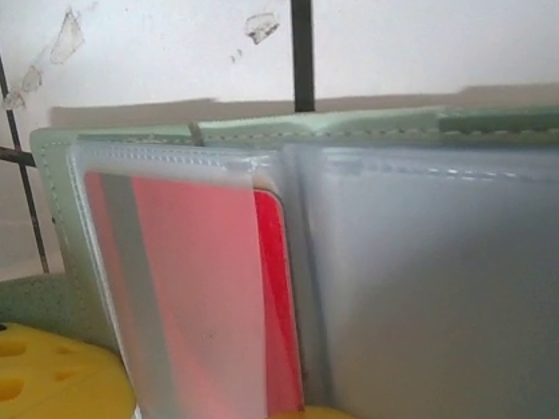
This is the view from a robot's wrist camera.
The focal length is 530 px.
What is the distance between the camera and the spot at pixel (463,51)?
1. 0.015 m
2. 0.065 m
3. 0.031 m
2
Say the depth of the spot at pixel (507,407).
1. 0.108 m
2. 0.068 m
2
farther from camera: the spot at pixel (418,254) than the spot at pixel (18,3)?
1. No
2. Yes
1
distance camera the spot at pixel (407,280)
1. 0.036 m
2. 0.073 m
3. 0.051 m
2
